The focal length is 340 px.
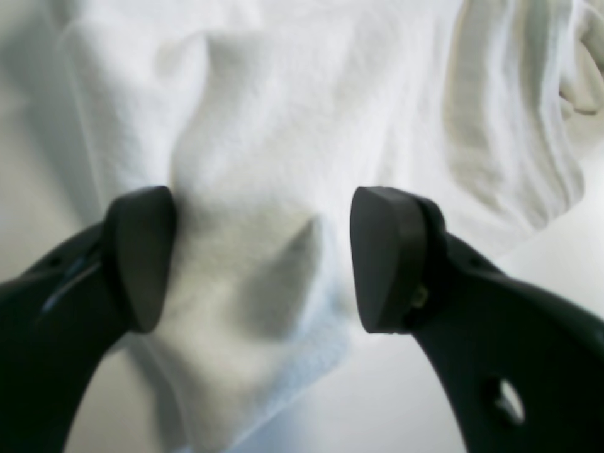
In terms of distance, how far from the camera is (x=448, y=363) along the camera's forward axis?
3.13 inches

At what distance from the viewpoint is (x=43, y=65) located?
10.5 cm

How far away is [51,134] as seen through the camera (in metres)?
0.103

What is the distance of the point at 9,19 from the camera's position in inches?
4.10

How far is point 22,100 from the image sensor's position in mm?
101

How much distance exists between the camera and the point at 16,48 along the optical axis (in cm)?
10.3

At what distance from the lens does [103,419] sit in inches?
3.92

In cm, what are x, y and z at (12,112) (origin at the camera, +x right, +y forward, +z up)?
(-9.1, 9.9, 3.6)

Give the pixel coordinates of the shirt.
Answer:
[270, 126]

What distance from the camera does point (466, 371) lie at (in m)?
0.075

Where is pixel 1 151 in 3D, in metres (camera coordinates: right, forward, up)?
(-0.092, 0.096, 0.023)
